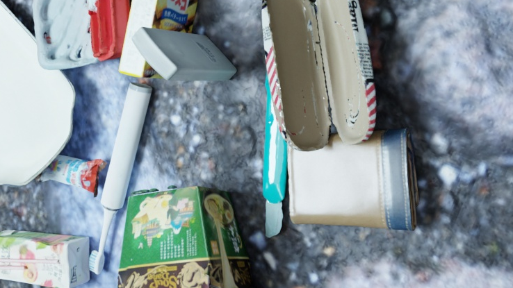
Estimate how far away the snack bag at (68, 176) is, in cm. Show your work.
Opposite edges: (39, 175), (96, 192)
Actual span ≈ 6.9 cm
Span in the image = sqrt((96 - 39)^2 + (192 - 175)^2) = 59 px
Focal length ≈ 640 px
Distance = focal length * actual span / span in the image = 640 * 6.9 / 59 = 74.8 cm
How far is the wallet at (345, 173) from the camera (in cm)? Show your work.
Opposite edges: (287, 182), (416, 183)
Actual span ≈ 11.9 cm
Span in the image = sqrt((416 - 287)^2 + (183 - 182)^2) = 129 px
Distance = focal length * actual span / span in the image = 640 * 11.9 / 129 = 59.0 cm
